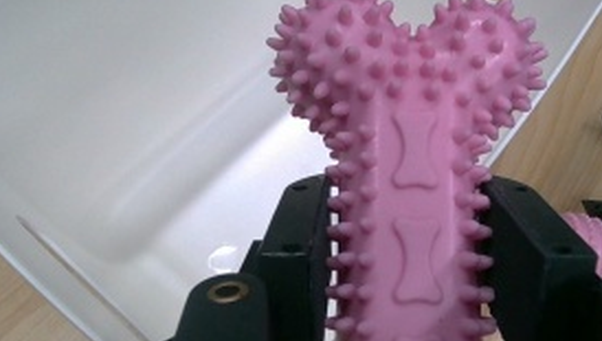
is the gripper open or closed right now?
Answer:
it's partly open, with its jaws closed around an object.
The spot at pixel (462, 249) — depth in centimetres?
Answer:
8.2 centimetres
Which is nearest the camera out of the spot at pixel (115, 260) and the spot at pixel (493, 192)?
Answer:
the spot at pixel (493, 192)
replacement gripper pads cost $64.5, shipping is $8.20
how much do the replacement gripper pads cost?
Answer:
the replacement gripper pads cost $64.5.
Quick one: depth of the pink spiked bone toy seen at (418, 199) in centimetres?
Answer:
8.4 centimetres
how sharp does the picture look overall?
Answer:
a bit soft and grainy
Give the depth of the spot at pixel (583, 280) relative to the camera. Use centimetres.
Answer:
6.8 centimetres
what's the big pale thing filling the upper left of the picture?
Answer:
a white plastic bin or tray
